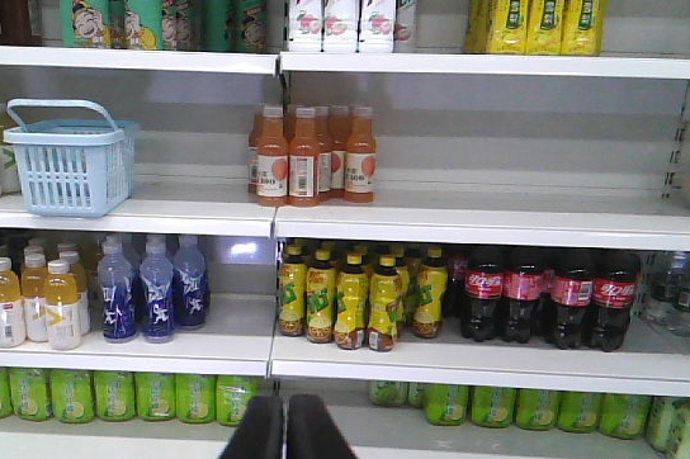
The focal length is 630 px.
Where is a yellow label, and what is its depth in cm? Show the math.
Location: (544, 37)
Edge pixels: (527, 26), (560, 28)
Size in the image = sqrt((560 - 527)^2 + (28 - 26)^2) = 33 px
True size ≈ 5.9 cm
Distance from the camera = focal length * true size / size in the image = 630 * 5.9 / 33 = 112.6 cm
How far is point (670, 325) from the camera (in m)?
1.462
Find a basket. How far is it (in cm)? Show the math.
Location: (74, 161)
Edge pixels: (15, 156), (133, 159)
Size in the image = sqrt((133 - 15)^2 + (159 - 156)^2) = 118 px
True size ≈ 23.0 cm
Distance from the camera = focal length * true size / size in the image = 630 * 23.0 / 118 = 122.8 cm
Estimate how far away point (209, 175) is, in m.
1.502
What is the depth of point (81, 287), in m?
1.320
